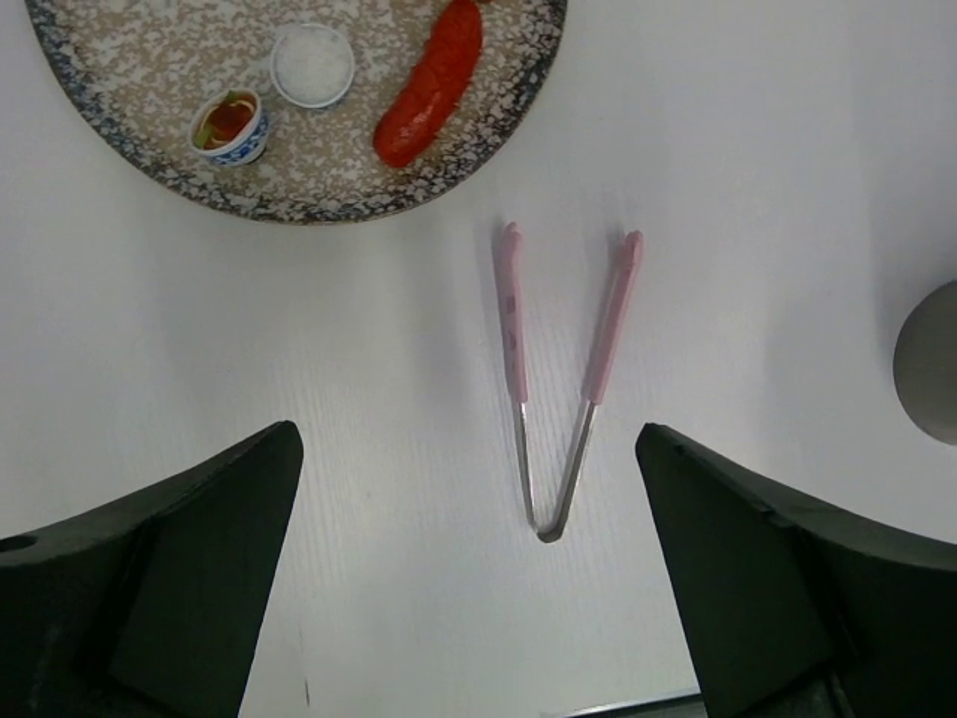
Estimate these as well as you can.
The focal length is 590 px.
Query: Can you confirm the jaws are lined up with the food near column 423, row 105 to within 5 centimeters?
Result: Yep
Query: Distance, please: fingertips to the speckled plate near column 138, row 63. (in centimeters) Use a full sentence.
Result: The gap from the gripper tips to the speckled plate near column 138, row 63 is around 29 centimeters.
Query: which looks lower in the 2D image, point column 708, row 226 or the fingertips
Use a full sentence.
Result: The fingertips are lower in the 2D image.
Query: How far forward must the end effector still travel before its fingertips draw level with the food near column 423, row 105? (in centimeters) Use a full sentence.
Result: Measured along the approach axis, the fingertips are short of the food near column 423, row 105 by 21 centimeters.
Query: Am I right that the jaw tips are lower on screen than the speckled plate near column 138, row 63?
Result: Yep.
